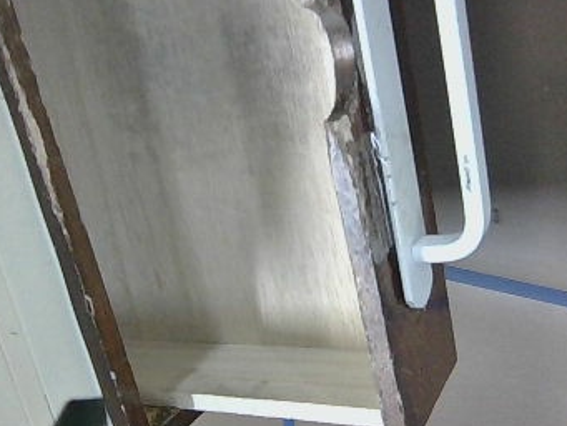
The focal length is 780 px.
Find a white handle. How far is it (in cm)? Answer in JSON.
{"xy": [418, 250], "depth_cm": 30.0}
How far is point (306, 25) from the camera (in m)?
0.330
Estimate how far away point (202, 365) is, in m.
0.401
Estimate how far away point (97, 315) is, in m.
0.335
